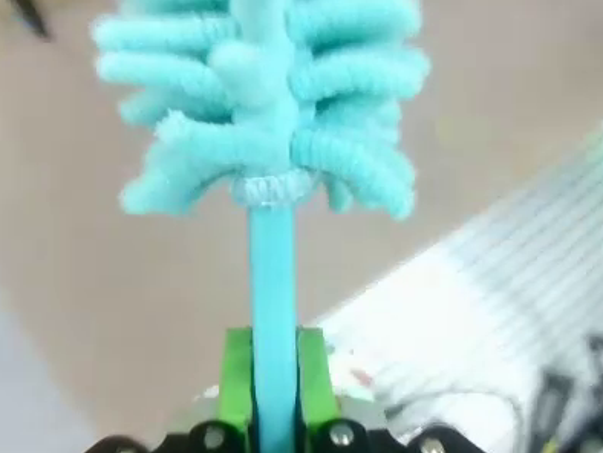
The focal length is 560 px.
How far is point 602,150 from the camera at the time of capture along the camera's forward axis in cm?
86.6

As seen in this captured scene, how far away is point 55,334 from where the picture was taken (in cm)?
54.7

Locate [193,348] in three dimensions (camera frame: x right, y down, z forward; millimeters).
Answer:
(-115, 131, 580)

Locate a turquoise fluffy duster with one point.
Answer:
(259,31)

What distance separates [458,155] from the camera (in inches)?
25.24

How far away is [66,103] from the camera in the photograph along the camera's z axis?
21.35 inches

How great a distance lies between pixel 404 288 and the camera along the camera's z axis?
0.79m

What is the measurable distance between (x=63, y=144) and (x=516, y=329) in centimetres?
70.8

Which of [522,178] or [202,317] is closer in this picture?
[202,317]

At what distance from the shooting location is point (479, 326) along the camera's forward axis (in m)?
0.82

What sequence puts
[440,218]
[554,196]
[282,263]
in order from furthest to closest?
[554,196] > [440,218] > [282,263]

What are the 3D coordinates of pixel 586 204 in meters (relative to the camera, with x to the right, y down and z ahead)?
(0.486, -0.037, 0.861)

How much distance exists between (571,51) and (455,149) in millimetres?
241

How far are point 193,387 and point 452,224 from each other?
35.1cm

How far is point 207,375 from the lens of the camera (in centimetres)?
58.4

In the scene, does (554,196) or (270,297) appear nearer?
(270,297)

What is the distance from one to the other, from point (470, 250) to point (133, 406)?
0.53m

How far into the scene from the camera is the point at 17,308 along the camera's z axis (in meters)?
0.54
